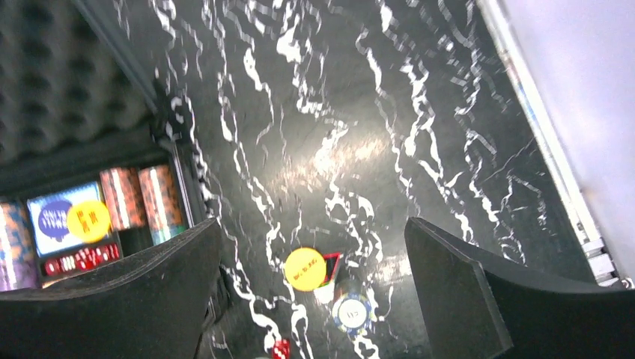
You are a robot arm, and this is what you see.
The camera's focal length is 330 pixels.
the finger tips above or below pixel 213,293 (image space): Above.
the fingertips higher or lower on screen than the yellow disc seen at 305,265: Higher.
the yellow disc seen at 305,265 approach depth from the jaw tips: 3 inches.
